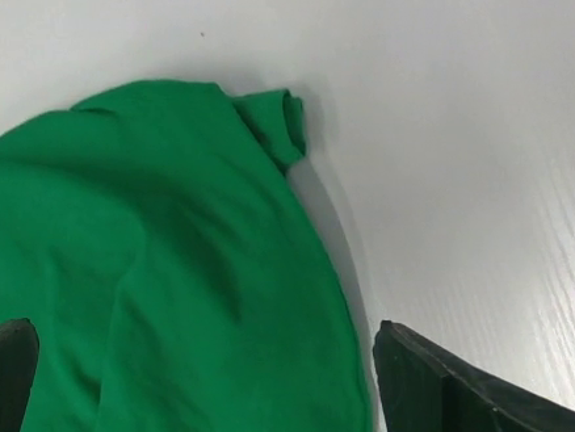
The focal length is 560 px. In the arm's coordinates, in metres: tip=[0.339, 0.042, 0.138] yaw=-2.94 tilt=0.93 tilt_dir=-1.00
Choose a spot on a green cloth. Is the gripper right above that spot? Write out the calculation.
Green cloth: at (120, 230)
Where the gripper would land: (324, 297)
Offset right in the picture ≈ -0.096 m
Offset up in the picture ≈ 0.032 m
Picture right, in the arm's axes = (cos(yaw), sin(yaw)) = (cos(-2.94), sin(-2.94)) = (-0.980, -0.200)
Picture up, in the arm's axes = (-sin(yaw), cos(yaw)) = (0.200, -0.980)
Move = offset right · picture right + offset up · picture up = -0.096 · (-0.980, -0.200) + 0.032 · (0.200, -0.980) = (0.100, -0.012) m
New position = tip + move = (0.339, 0.042) + (0.100, -0.012) = (0.439, 0.030) m
Length of the move = √(0.100² + (-0.012)²) = 0.101 m
Lined up (within 0.02 m)? 0.101 ≥ 0.02, so no
